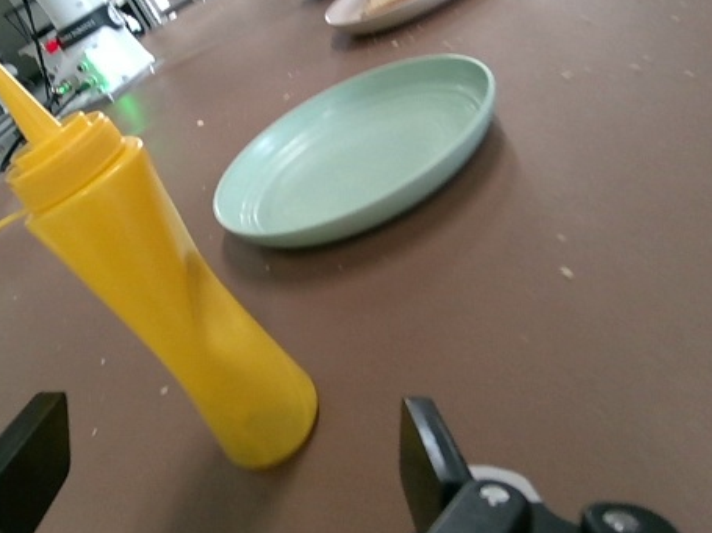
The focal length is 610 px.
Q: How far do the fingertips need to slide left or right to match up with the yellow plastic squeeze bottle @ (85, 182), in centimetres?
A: 4.8 cm left
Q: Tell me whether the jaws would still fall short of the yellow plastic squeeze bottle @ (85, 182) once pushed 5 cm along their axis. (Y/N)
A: N
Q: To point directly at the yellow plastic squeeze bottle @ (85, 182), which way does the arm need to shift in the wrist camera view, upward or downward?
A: Up
